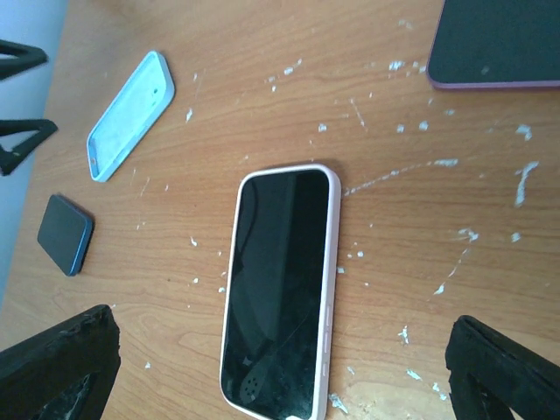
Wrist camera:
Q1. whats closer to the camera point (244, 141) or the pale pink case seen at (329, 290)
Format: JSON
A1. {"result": "pale pink case seen at (329, 290)"}

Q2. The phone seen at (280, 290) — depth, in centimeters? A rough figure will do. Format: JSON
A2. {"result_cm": 21}

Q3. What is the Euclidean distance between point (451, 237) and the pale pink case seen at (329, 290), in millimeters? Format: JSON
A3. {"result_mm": 69}

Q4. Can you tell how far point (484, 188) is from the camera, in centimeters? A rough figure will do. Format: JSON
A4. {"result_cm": 16}

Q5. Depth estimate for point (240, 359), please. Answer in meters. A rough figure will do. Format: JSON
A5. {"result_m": 0.22}

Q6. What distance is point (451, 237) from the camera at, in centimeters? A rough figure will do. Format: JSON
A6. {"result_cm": 17}

